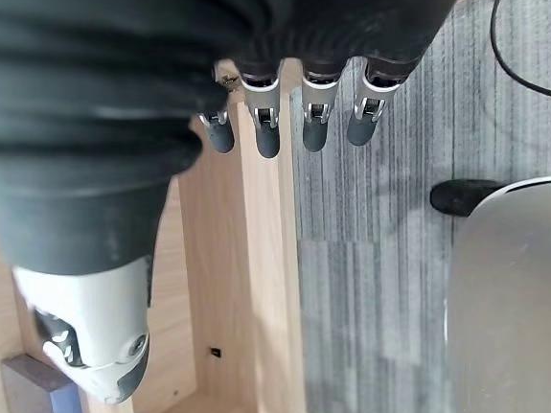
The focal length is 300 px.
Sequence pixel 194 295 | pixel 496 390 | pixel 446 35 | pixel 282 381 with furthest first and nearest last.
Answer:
pixel 194 295, pixel 282 381, pixel 446 35, pixel 496 390

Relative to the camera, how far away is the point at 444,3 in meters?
0.068

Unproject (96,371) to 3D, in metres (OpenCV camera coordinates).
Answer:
(-0.042, 0.039, 0.068)

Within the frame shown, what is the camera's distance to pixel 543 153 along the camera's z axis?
1.669 ft

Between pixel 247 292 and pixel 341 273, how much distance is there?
23.8 cm

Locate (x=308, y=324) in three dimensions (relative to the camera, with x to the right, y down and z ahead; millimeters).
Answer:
(80, 295, 752)

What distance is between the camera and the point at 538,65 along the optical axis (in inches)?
19.86

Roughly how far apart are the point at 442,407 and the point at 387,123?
0.578m

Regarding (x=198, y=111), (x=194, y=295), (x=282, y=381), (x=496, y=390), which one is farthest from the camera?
(x=194, y=295)

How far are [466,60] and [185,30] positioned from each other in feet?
2.149

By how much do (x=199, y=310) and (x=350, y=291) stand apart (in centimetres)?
42.3

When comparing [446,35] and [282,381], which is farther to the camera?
[282,381]

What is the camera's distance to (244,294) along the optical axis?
2.497ft

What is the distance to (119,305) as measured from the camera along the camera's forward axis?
0.198ft

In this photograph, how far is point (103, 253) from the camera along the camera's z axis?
0.052 meters

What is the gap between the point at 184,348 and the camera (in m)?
0.804

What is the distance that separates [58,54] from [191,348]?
913 millimetres

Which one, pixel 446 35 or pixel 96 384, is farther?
pixel 446 35

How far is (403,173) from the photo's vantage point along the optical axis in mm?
620

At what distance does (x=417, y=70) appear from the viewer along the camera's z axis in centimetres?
59.6

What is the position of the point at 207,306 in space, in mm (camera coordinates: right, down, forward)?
(-191, 278, 822)

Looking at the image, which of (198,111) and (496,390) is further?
(496,390)

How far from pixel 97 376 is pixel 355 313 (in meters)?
0.688
